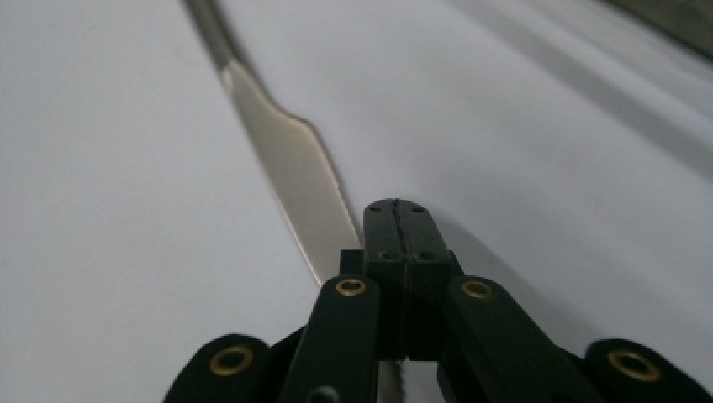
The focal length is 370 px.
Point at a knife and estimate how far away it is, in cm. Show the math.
Location: (288, 146)
Opposite edges: (253, 142), (303, 119)
Apparent span = √((303 - 253)² + (142 - 119)²) = 55 px
Actual span ≈ 1.9 cm
Distance = focal length × actual span / apparent span = 370 × 1.9 / 55 = 12.8 cm
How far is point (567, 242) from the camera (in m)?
0.10
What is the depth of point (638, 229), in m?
0.10
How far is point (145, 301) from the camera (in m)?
0.12
